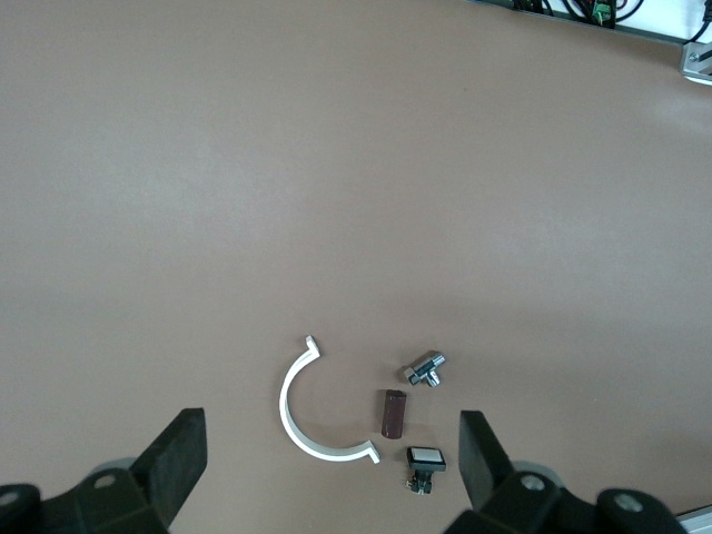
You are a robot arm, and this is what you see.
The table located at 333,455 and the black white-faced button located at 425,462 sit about 12.9 cm from each other.
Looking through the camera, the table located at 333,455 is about 59.9 cm away.
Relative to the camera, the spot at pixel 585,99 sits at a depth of 60.4 cm.
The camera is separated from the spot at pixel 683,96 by 61.2 cm.
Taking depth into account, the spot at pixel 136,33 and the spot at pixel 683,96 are 76.0 cm apart.
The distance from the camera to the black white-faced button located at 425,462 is 59.6 cm.
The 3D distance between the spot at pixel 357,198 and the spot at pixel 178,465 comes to 49.4 cm.
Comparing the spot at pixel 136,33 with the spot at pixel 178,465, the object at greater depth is the spot at pixel 136,33.
